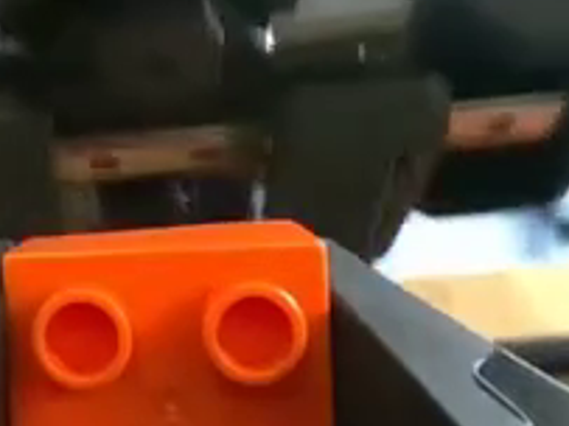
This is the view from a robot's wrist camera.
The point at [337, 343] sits 9.0 centimeters from the camera.
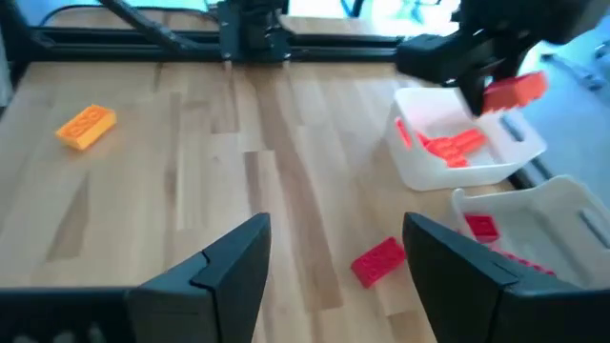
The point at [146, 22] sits 48.6 centimeters from the camera.
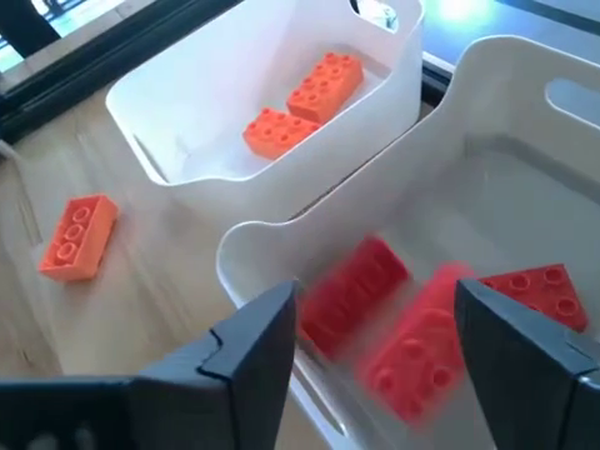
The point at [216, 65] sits 37.1 centimeters from the camera.
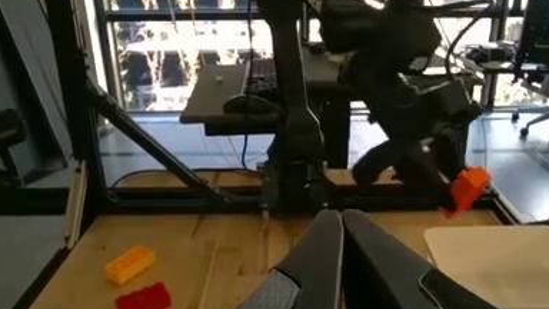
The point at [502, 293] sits 61.7 centimeters from the camera.
